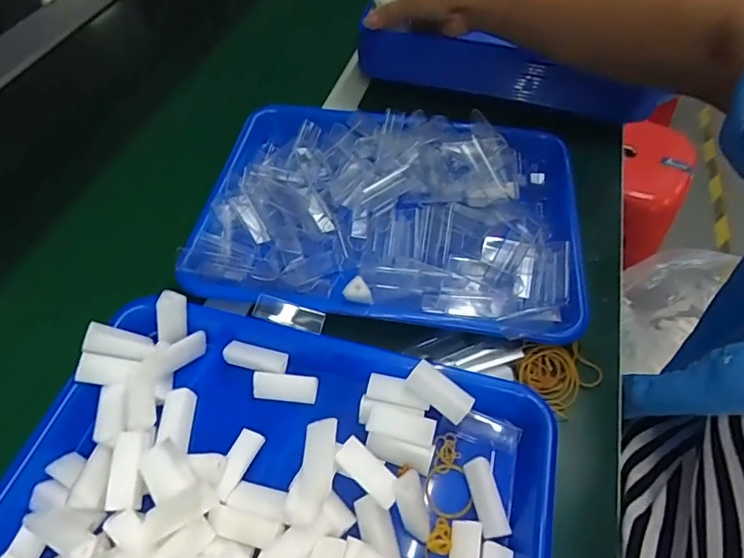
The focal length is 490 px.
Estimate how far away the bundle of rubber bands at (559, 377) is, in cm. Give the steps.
Edge pixels: (524, 347), (576, 397)
Real size ≈ 5.5 cm
Size in the image = √((576 - 524)² + (397 - 347)²) = 72 px
Depth = focal length · real size / size in the image = 490 · 5.5 / 72 = 37.4 cm
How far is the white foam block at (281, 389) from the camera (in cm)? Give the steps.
Edge pixels: (252, 384), (317, 391)
Real size ≈ 4.8 cm
Size in the image = √((317 - 252)² + (391 - 384)²) = 65 px
Depth = focal length · real size / size in the image = 490 · 4.8 / 65 = 36.2 cm
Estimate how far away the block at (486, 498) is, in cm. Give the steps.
Edge pixels: (474, 458), (499, 538)
Real size ≈ 5.3 cm
Size in the image = √((499 - 474)² + (538 - 458)²) = 84 px
Depth = focal length · real size / size in the image = 490 · 5.3 / 84 = 30.9 cm
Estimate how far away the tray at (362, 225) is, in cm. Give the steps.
Edge pixels: (177, 259), (589, 313)
Real size ≈ 37.5 cm
Size in the image = √((589 - 177)² + (313 - 259)²) = 416 px
Depth = focal length · real size / size in the image = 490 · 37.5 / 416 = 44.2 cm
